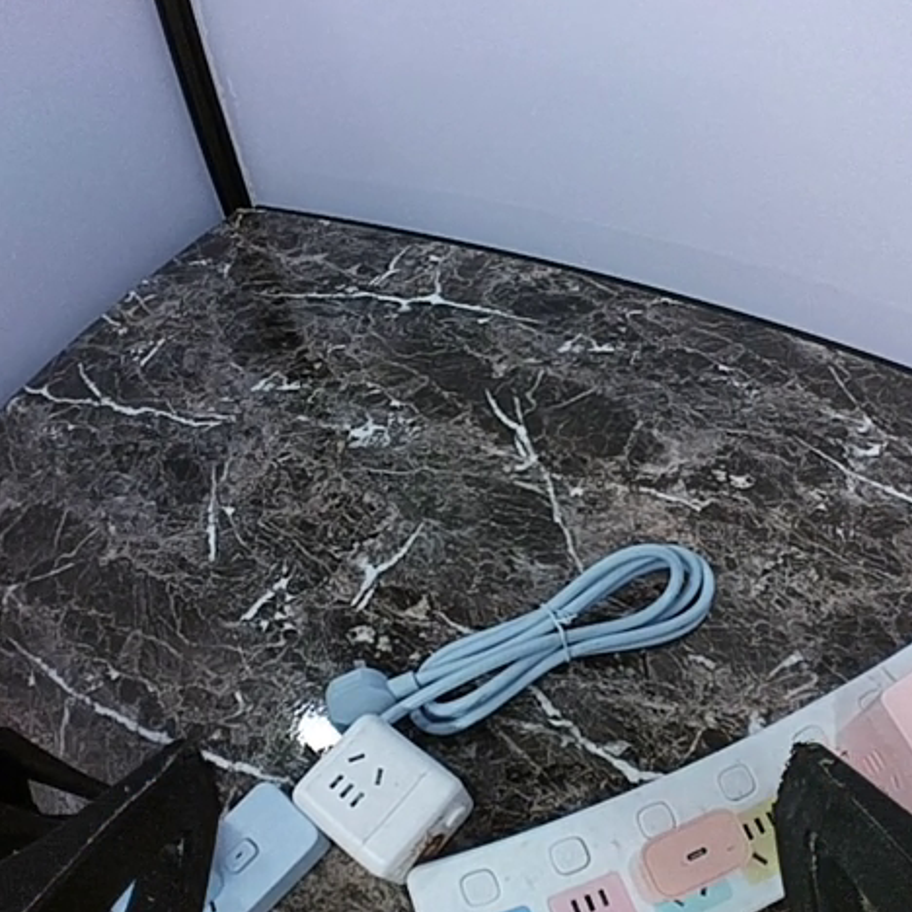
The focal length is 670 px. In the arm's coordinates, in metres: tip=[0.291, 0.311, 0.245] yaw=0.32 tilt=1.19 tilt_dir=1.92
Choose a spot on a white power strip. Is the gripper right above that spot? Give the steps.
White power strip: pixel (671, 850)
Going straight down, the gripper lands at: (537, 893)
Error right in the image: about 0.053 m
Error up in the image: about 0.011 m
Image right, in the arm's axes = (cos(yaw), sin(yaw)) = (cos(0.32), sin(0.32)) = (0.949, 0.315)
Image up, in the arm's axes = (-sin(yaw), cos(yaw)) = (-0.315, 0.949)
Move = error right * image right + error up * image up = 0.053 * (0.949, 0.315) + 0.011 * (-0.315, 0.949) = (0.047, 0.027) m
Target = tip + move = (0.291, 0.311) + (0.047, 0.027) = (0.338, 0.338) m
Length of the move = sqrt(0.047^2 + 0.027^2) = 0.054 m
Lined up (within 0.02 m)? 0.054 >= 0.02, so no
